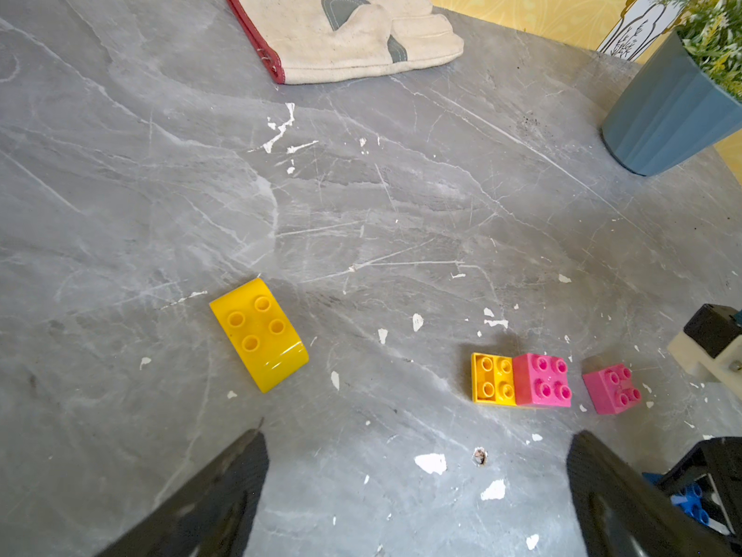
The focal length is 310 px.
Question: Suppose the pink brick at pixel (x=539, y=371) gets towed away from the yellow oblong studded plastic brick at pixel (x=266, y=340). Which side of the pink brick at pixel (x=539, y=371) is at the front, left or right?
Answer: right

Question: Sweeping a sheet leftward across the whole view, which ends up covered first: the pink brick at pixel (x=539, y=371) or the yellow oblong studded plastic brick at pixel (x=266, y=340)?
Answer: the pink brick

